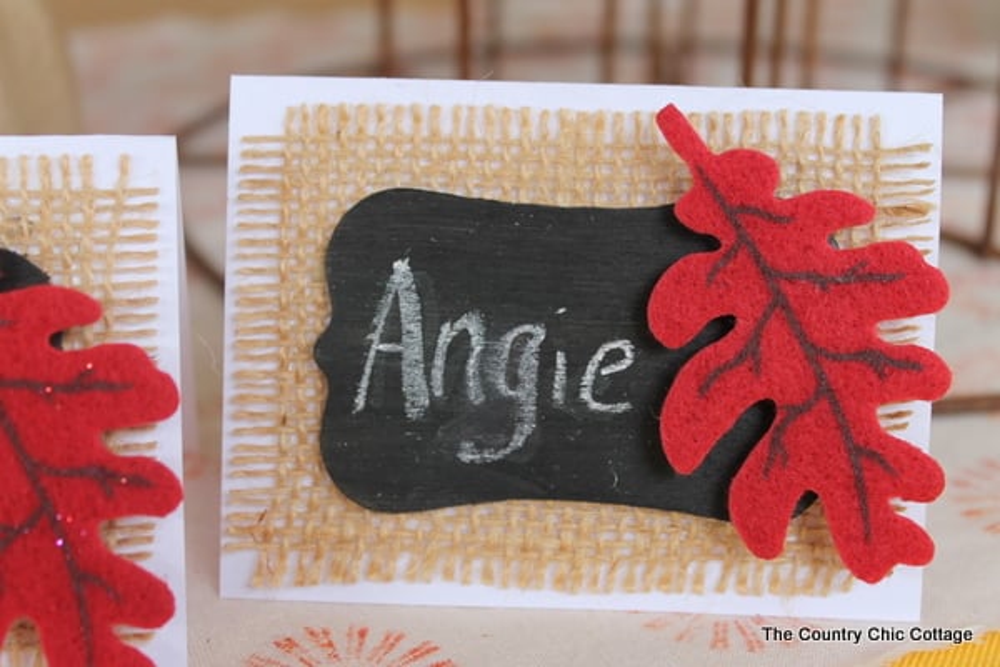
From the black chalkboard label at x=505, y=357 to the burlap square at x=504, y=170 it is 2.4 cm.
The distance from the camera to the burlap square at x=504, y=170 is 24.2 cm.
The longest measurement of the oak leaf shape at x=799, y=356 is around 6.4 cm.
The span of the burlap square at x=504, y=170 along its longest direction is 9.4 cm.
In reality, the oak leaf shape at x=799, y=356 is 3.8 cm wide.
